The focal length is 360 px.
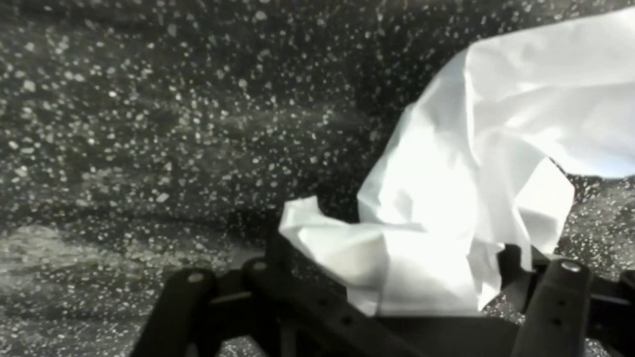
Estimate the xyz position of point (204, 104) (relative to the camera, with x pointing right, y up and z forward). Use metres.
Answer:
(-0.040, 0.027, 0.127)

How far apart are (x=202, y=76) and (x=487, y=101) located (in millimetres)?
101

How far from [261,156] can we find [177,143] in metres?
0.031

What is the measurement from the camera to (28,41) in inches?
4.37

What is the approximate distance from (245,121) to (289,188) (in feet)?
0.111

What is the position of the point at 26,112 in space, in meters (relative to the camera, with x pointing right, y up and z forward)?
(-0.099, 0.023, 0.122)

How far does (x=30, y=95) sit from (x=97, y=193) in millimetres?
41

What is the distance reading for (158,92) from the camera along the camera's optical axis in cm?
12.3

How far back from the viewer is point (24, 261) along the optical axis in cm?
15.7

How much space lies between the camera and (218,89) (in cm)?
12.5

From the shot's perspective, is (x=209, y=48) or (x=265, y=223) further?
(x=265, y=223)

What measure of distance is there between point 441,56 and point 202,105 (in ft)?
0.278

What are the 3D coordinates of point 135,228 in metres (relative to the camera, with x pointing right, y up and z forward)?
(-0.077, -0.020, 0.153)

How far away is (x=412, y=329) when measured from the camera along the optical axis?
9.0 centimetres

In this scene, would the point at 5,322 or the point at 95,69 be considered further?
the point at 5,322

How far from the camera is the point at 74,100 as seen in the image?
122mm

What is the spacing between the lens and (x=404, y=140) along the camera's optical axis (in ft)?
0.426

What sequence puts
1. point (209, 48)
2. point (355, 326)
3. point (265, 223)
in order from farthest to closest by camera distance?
point (265, 223), point (209, 48), point (355, 326)

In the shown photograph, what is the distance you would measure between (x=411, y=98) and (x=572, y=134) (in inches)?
2.64

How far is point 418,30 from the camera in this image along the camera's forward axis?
12.0 cm

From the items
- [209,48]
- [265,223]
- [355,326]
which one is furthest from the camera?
[265,223]

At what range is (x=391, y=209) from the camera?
0.128 meters

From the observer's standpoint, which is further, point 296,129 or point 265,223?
point 265,223
